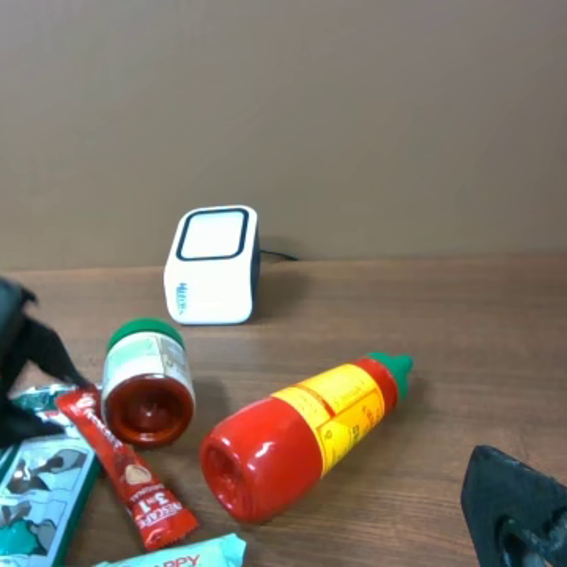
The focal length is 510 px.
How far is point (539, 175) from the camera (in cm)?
52.2
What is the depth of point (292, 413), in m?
0.29
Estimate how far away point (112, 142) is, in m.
0.62
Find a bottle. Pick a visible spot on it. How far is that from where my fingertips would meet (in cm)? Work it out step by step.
Where the fingertips would meet: at (216, 469), depth ≈ 9.5 cm
Bottle: at (276, 446), depth ≈ 27.7 cm
Forward = object depth - fingertip depth = 27.7 - 9.5 = 18.2 cm
Right of the fingertips ≈ 3.2 cm
Down from the fingertips ≈ 5.5 cm
Total distance = √(forward² + right² + down²) = √(18.2² + 3.2² + 5.5²) = 19.3 cm
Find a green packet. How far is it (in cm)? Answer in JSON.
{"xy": [35, 478], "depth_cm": 33.9}
